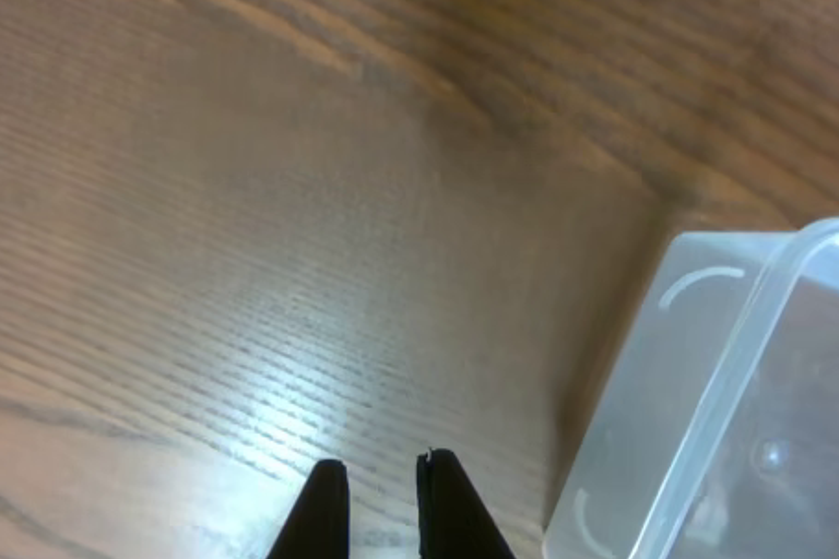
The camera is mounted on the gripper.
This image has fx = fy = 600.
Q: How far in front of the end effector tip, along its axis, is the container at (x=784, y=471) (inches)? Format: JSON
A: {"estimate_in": 5.3}
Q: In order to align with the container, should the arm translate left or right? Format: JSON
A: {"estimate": "right"}
